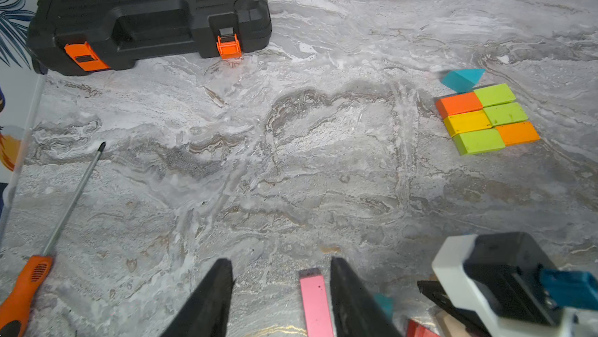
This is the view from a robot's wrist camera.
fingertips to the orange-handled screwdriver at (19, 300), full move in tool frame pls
The TCP reaches the orange-handled screwdriver at (19, 300) after a tool-frame translation of 12.0 inches left, 7.3 inches down and 3.8 inches forward.
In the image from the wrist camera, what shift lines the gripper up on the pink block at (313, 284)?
Approximately 1.5 inches right and 7.0 inches down.
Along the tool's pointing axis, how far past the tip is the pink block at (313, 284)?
4.3 inches or so.
